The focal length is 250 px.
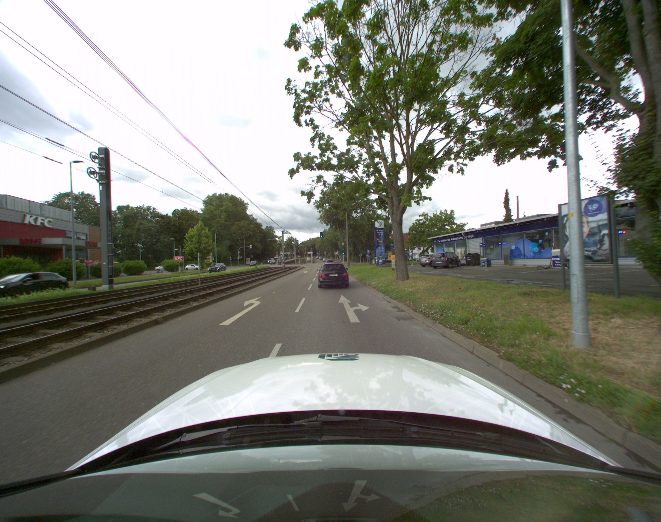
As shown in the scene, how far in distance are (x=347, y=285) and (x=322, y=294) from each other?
263 centimetres

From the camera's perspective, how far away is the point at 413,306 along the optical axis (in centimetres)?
722

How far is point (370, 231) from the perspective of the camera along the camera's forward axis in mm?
45157

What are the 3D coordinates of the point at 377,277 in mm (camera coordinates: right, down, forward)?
(2863, 1192, 16581)

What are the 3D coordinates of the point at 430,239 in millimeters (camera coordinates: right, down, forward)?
(16972, -3429, 43841)

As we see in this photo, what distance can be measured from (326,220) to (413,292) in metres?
33.1

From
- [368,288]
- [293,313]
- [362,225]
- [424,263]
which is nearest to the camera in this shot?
[293,313]

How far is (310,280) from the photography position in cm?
1932

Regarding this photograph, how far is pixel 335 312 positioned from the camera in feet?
24.3

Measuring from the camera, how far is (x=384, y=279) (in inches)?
589

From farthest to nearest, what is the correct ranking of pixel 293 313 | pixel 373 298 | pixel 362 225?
1. pixel 362 225
2. pixel 373 298
3. pixel 293 313

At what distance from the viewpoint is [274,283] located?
17.0 m

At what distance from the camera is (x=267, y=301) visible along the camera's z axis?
9555 mm

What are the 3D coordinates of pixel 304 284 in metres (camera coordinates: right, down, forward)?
(-2.04, 1.63, 16.66)

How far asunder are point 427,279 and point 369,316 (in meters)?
6.28

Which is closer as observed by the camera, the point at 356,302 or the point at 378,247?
the point at 356,302

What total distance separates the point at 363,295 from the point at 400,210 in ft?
15.4

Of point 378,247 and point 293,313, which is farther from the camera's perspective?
point 378,247

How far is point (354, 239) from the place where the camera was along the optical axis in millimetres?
47337

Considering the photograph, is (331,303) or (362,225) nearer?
(331,303)

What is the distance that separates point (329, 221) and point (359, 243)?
775 centimetres

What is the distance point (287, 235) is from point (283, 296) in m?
41.0

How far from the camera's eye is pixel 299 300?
10.0 meters
